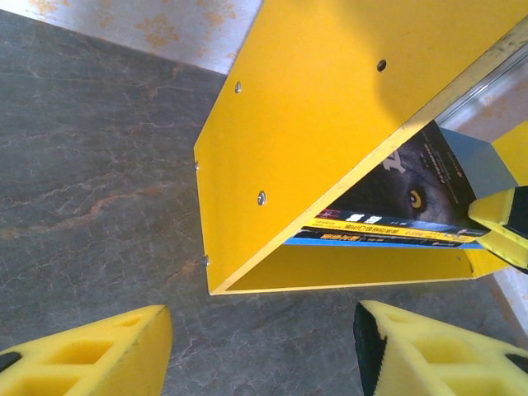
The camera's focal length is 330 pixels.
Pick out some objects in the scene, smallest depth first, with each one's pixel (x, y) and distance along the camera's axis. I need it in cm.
yellow shelf: [316, 95]; 20.8 cm
yellow book: [318, 223]; 23.1 cm

